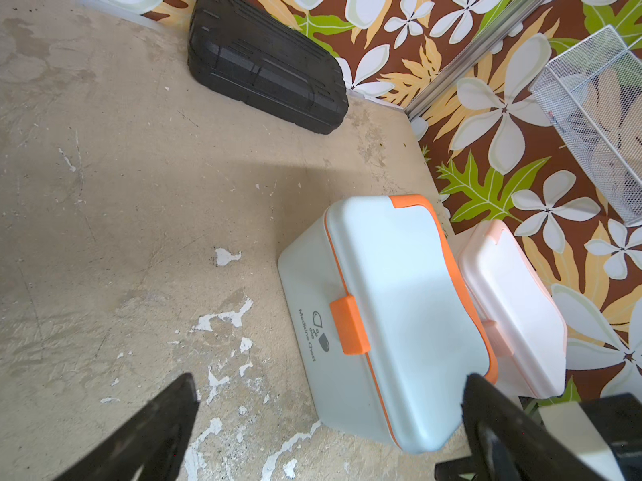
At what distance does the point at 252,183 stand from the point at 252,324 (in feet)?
0.595

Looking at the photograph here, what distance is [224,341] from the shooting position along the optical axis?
29.6 cm

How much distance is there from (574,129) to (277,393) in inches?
24.97

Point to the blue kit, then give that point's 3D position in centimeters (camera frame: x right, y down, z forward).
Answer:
(405, 312), at (7.5, 5.9, 23.7)

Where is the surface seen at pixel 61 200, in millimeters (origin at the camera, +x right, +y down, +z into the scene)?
(-246, -36, 264)

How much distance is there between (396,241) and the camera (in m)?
0.266

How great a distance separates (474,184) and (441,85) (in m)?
0.263

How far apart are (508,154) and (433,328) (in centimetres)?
54.0

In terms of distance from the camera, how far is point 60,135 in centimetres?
28.2

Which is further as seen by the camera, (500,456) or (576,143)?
(576,143)

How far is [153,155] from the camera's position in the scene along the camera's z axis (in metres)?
0.325

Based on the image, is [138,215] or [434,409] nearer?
[434,409]

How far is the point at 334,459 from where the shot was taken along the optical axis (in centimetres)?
31.4

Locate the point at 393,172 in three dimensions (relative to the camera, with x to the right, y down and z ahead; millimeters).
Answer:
(161, -141, 591)

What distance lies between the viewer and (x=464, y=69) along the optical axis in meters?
0.656

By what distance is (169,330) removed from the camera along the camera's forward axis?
0.896 feet

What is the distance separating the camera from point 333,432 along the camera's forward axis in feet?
1.063

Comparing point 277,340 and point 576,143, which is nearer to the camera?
point 277,340
